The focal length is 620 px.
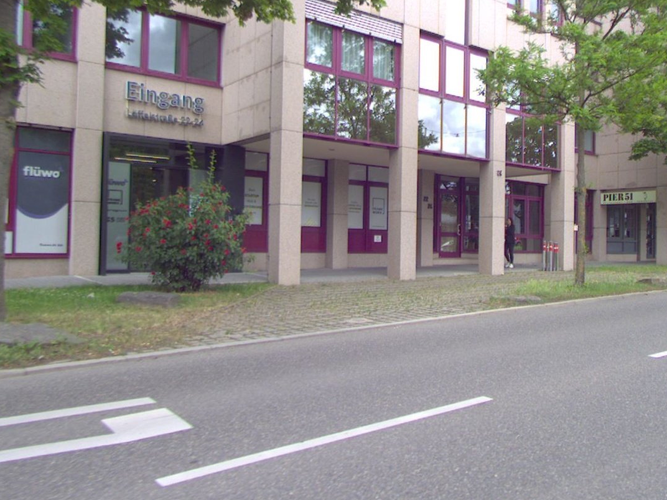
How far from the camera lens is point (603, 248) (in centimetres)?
2779

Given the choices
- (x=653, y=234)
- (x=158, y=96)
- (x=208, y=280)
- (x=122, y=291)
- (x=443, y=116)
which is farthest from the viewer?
(x=653, y=234)

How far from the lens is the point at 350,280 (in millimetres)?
15570

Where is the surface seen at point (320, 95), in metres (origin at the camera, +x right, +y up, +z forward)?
(-0.31, 3.66, 15.08)

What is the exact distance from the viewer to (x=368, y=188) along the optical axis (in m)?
20.4

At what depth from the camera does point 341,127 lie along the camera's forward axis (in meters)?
15.5

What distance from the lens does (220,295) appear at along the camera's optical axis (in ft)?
39.1

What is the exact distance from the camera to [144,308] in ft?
32.1

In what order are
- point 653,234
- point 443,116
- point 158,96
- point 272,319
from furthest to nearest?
point 653,234, point 443,116, point 158,96, point 272,319

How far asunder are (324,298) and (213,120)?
715 centimetres

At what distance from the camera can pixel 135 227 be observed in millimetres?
12571

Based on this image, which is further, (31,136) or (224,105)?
(224,105)

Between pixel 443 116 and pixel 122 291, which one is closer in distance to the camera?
pixel 122 291

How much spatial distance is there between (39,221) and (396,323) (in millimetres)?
9756

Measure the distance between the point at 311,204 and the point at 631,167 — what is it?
1583 centimetres

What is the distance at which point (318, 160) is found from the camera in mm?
19280

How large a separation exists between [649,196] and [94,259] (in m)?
22.3

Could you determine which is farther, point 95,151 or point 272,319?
point 95,151

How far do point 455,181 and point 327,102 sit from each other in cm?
1169

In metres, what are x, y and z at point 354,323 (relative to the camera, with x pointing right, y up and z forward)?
(0.32, -1.05, 9.22)

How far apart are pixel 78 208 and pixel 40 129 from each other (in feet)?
6.51

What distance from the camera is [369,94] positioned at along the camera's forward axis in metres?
16.0

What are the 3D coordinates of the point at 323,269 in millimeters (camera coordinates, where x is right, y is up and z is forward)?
(-292, -548, 18260)
